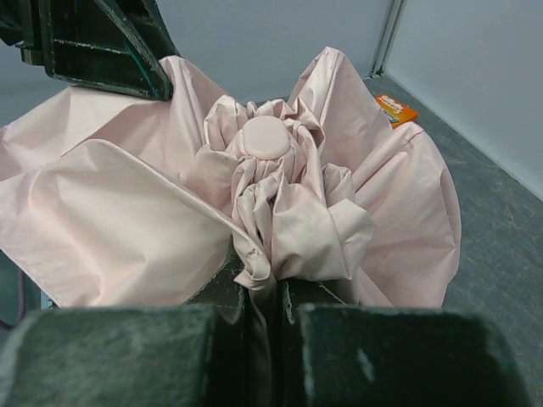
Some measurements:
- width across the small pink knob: 15 mm
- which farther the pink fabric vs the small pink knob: the pink fabric
